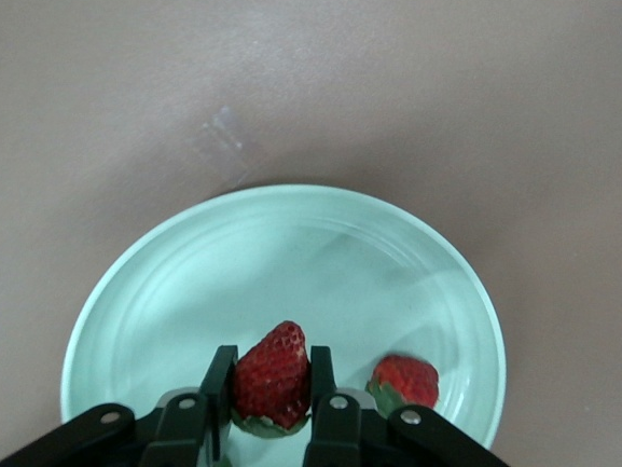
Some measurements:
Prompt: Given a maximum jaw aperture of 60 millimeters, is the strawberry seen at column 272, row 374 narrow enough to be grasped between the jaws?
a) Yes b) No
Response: a) Yes

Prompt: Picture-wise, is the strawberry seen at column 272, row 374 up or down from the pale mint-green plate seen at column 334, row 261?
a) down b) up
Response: a) down

